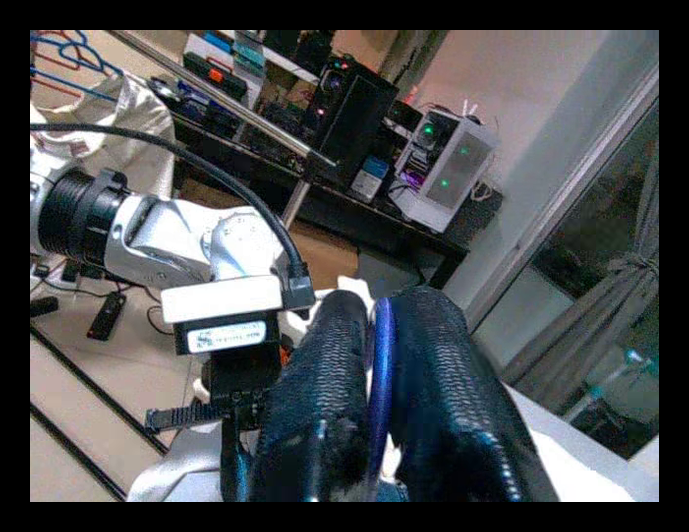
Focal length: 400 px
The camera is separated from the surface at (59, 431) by 94.1 centimeters.
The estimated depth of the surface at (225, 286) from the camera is 17.2 centimeters.
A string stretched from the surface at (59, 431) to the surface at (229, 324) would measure 105.8 centimeters.
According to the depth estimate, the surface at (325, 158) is 70.5 centimeters from the camera.
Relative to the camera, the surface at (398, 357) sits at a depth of 7.4 centimeters.
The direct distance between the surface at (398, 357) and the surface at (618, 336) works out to 145.9 centimeters.
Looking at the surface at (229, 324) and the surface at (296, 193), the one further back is the surface at (296, 193).
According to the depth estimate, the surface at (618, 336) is 123.8 centimeters from the camera.
